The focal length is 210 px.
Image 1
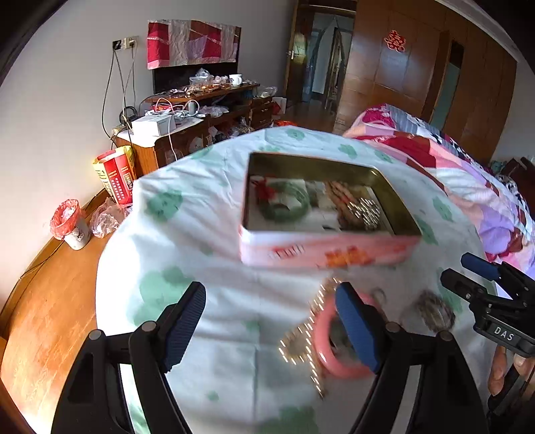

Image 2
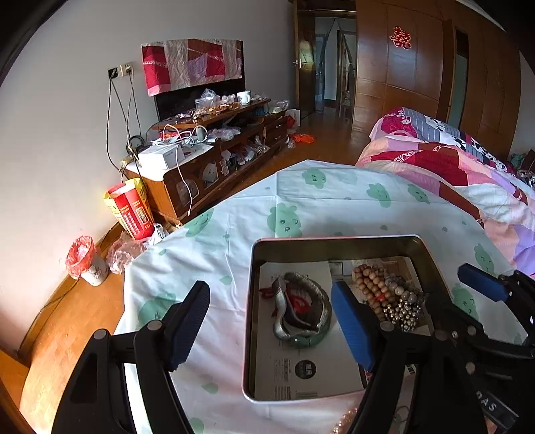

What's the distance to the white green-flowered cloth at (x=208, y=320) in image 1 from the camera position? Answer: Somewhere near 14.1 cm.
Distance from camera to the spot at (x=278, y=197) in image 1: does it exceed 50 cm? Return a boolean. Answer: false
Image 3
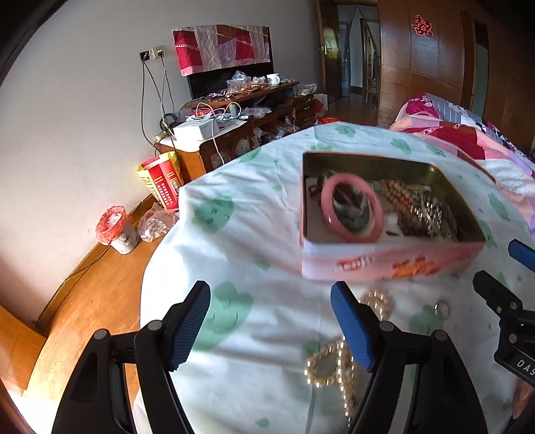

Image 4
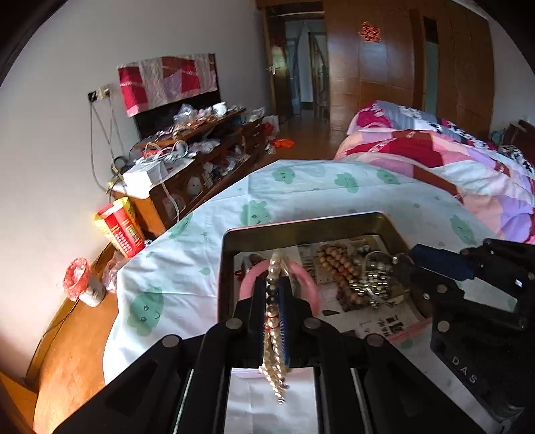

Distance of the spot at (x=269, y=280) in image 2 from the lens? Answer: About 21.3 cm.
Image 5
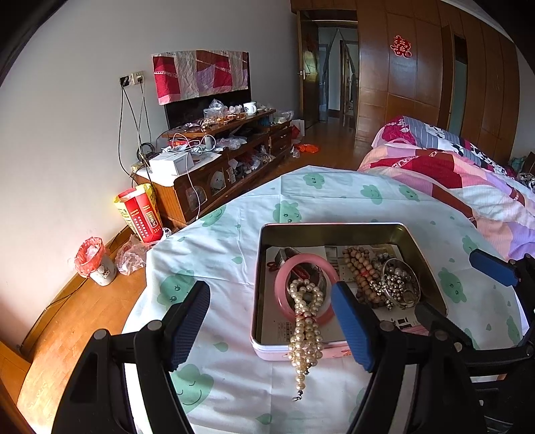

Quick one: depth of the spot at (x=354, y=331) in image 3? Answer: Roughly 7.6 cm.
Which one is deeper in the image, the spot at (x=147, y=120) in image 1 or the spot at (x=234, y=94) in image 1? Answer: Looks like the spot at (x=234, y=94) in image 1.
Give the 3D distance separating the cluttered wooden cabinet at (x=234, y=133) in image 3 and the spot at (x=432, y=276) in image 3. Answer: The distance is about 115.8 cm.
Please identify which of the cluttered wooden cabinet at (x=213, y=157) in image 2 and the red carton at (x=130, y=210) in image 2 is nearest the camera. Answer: That would be the red carton.
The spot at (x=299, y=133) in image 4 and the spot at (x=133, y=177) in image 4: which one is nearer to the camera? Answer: The spot at (x=133, y=177) in image 4 is nearer the lens.
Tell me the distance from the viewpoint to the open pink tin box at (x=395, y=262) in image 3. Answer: That's 14.1 cm.
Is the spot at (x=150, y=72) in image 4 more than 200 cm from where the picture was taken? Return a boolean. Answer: false
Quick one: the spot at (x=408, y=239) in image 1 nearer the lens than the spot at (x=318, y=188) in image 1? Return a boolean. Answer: true
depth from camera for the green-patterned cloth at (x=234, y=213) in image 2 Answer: Somewhere near 28.7 cm.
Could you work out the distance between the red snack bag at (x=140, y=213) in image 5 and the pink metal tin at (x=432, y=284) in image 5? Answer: Looks like 125.8 cm.
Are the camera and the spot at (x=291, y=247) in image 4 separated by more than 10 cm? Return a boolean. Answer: true
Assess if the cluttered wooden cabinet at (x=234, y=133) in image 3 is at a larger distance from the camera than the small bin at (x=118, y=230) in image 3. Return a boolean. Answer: true
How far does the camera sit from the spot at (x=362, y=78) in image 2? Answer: The camera is 197.9 cm from the spot at (x=362, y=78) in image 2.
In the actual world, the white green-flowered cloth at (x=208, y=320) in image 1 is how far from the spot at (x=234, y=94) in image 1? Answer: About 175.3 cm.
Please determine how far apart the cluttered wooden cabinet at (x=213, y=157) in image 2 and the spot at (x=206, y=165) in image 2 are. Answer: Around 8.2 cm, point to point.
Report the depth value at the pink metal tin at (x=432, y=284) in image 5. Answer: Its depth is about 16.9 cm.
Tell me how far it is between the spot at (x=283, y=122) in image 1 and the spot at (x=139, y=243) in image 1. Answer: approx 233.0 cm
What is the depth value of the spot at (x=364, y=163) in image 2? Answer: That's 74.3 cm.
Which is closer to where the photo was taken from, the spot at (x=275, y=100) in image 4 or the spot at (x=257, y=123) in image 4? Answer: It's the spot at (x=257, y=123) in image 4.
